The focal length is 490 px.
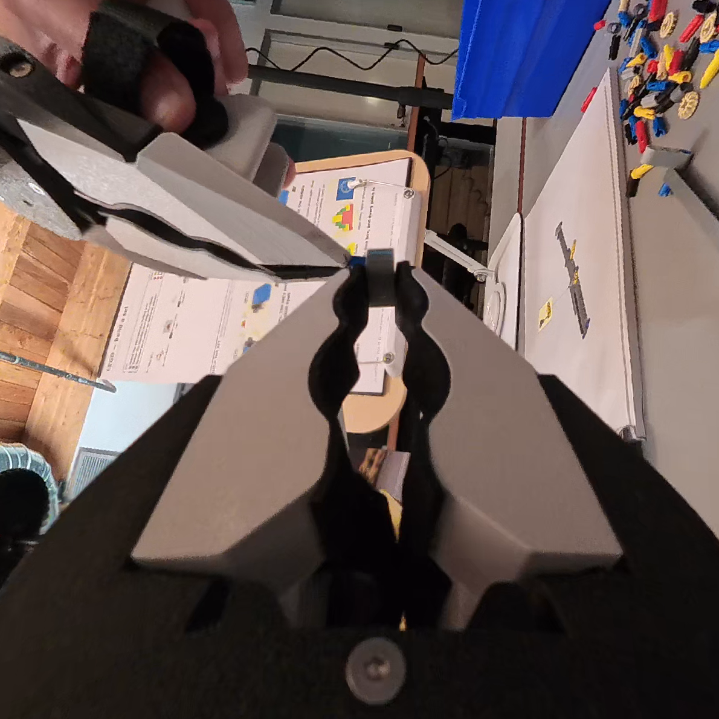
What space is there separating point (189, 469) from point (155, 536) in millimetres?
12

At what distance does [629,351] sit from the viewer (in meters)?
0.265

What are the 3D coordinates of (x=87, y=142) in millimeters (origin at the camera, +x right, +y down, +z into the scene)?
(-75, -61, 136)

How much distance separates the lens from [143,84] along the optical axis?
14.6cm

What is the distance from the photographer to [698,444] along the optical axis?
0.207 meters

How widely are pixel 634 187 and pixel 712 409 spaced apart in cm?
15.4

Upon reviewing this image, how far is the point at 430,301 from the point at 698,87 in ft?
0.768

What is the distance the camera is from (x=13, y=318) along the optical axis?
361.7cm

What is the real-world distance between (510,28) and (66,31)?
359 millimetres

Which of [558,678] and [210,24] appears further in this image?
[210,24]

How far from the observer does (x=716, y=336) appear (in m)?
0.203

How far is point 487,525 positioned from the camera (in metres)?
0.068

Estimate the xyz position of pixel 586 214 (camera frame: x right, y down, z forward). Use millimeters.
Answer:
(172, -110, 351)

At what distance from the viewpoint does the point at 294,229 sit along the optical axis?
0.144m

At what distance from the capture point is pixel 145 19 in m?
0.137

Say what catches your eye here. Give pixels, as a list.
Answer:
- blue pin [356,262]
